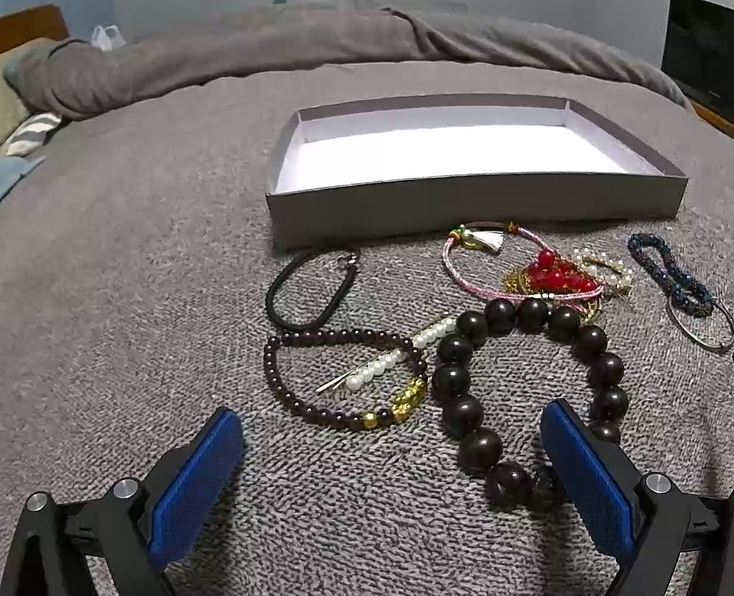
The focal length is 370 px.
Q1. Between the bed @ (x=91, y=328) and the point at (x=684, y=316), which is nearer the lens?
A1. The point at (x=684, y=316)

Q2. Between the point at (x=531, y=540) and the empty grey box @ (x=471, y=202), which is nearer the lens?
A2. The point at (x=531, y=540)

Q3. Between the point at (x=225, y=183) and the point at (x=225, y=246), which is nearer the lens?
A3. The point at (x=225, y=246)

